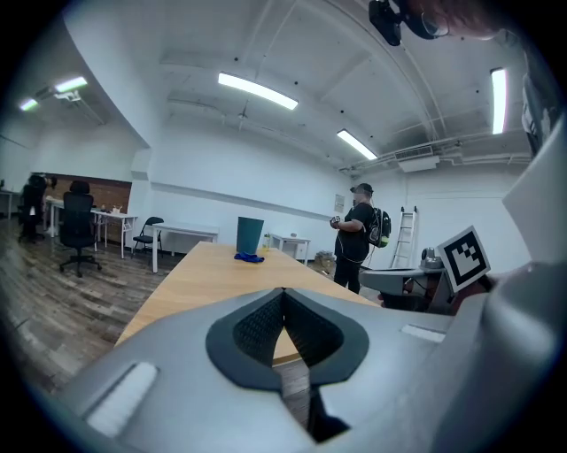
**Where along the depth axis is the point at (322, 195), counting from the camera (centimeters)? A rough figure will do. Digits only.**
375

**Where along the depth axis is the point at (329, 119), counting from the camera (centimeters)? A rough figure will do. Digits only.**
213

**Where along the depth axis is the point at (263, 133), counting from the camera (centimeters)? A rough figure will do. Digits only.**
280

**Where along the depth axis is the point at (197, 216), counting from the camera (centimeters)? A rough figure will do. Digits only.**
253

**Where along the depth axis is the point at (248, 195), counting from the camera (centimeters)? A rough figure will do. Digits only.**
289

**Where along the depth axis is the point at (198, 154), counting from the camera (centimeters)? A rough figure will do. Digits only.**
231

